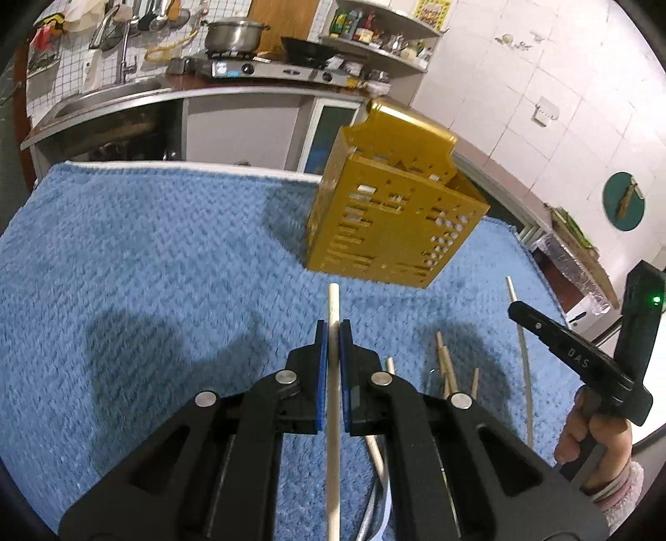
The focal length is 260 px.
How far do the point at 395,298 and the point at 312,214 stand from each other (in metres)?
0.128

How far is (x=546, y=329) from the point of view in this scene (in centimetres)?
15.2

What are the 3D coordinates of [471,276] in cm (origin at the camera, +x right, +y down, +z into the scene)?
(21.1, 1.7, 35.0)

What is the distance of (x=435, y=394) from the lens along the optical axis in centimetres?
20.6

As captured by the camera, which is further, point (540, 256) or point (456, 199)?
point (540, 256)

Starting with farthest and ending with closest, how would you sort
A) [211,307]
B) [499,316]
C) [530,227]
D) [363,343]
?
[530,227]
[499,316]
[363,343]
[211,307]

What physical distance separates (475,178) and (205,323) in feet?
3.581

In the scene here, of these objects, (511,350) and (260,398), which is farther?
(511,350)

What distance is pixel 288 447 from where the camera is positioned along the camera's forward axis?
0.478ft

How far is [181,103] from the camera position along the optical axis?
62.0 cm

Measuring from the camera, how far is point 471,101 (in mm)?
1192

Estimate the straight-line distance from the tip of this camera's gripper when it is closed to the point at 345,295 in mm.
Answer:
124

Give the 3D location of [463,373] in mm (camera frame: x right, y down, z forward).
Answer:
(138, 115, 230)

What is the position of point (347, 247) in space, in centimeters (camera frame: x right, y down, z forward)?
(1.4, -1.7, 24.1)

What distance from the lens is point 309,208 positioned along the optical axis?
33.1 centimetres

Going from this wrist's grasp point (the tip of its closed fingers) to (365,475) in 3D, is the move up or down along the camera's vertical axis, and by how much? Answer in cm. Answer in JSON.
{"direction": "down", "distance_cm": 12.2}

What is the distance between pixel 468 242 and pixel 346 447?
0.395 meters

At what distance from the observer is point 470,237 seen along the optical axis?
1.435 ft

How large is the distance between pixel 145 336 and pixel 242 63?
97.7 centimetres

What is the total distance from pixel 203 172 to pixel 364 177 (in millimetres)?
247

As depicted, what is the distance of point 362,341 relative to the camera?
0.225 metres

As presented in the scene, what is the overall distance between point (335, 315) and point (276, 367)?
91mm

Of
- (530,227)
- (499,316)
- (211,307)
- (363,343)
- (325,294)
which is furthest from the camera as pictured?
(530,227)

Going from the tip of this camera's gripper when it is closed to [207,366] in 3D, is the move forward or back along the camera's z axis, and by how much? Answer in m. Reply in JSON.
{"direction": "forward", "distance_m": 0.035}

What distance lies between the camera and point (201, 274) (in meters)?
0.216

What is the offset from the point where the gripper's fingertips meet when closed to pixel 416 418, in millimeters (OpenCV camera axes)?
(22, 4, -76)

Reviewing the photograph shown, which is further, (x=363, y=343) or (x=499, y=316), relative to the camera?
(x=499, y=316)
